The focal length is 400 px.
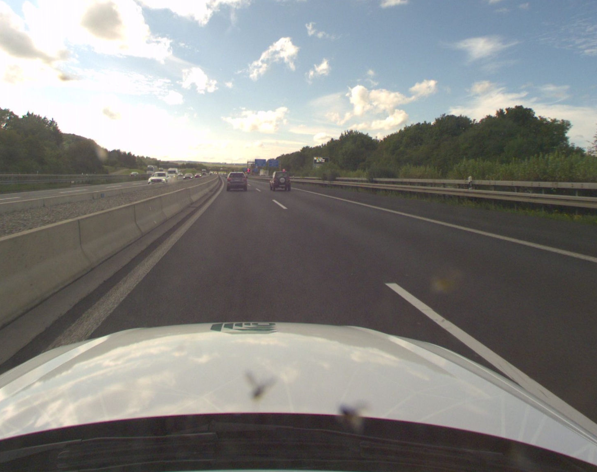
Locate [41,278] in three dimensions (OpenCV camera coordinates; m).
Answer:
(-3.32, 0.56, 4.81)

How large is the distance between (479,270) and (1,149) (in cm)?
7659

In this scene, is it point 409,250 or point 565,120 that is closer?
point 409,250

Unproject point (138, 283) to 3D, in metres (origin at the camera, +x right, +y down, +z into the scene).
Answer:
(-2.29, 0.67, 5.52)

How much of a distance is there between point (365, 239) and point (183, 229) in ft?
16.1

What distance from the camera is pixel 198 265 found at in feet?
21.9

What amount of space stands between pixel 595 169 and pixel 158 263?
42.0ft

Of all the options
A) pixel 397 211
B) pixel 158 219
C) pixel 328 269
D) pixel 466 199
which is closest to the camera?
pixel 328 269

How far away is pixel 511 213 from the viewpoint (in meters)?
14.9

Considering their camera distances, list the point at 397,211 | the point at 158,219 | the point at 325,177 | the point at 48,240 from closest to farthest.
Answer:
the point at 48,240 → the point at 158,219 → the point at 397,211 → the point at 325,177

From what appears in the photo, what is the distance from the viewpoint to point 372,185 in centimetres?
3089

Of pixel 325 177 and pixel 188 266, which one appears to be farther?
pixel 325 177

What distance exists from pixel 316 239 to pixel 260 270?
3250 mm

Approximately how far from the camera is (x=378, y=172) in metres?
31.0

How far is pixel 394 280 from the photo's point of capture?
6166 mm

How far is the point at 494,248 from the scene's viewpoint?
335 inches

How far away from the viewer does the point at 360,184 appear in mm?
33810

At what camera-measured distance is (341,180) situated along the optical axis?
40.7 m

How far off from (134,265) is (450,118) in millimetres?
77685

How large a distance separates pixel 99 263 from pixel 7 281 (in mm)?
2556

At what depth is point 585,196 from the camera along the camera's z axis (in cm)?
1346

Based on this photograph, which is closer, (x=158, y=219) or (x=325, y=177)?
(x=158, y=219)

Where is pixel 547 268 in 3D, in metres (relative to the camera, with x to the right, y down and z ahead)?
(3.68, 0.42, 6.84)
